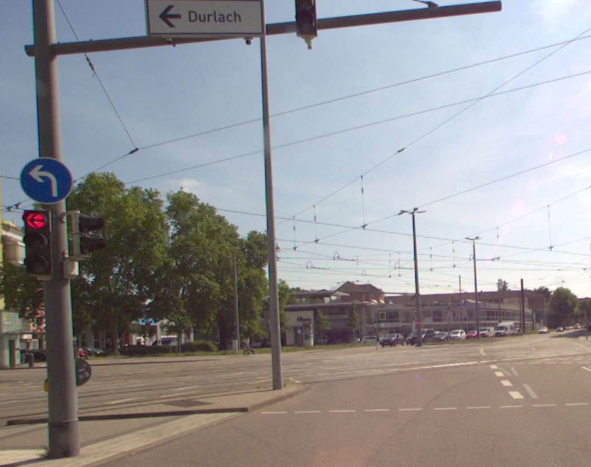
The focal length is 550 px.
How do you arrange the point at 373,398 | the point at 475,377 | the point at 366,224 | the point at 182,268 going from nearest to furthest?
the point at 373,398 → the point at 475,377 → the point at 366,224 → the point at 182,268

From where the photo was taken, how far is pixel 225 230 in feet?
258

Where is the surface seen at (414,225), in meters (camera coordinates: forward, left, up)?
(55.76, -12.19, 1.00)

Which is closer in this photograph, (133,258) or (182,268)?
(133,258)

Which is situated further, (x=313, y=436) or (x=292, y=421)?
(x=292, y=421)

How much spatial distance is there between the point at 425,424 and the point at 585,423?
2667 mm

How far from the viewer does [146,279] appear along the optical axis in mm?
65900

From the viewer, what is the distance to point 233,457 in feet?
23.3

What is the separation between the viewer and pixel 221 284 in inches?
2809

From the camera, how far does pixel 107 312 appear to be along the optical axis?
7492 centimetres

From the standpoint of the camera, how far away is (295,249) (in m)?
26.0

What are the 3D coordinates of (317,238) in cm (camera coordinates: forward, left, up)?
(2455, -109, -21)

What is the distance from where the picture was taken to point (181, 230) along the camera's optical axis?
242ft

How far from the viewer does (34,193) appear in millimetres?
8386

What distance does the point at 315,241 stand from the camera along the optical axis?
80.6 feet

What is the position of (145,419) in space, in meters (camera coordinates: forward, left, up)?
(11.35, 2.77, -3.57)

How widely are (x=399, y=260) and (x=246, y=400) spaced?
1048 inches

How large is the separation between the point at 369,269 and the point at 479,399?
2066 centimetres

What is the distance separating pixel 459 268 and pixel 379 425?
85.8 ft

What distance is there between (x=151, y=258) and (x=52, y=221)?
38.0 feet

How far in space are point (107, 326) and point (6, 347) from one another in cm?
2988

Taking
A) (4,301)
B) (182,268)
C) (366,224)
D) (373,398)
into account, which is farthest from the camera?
(182,268)

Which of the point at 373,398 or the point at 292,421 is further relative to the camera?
the point at 373,398
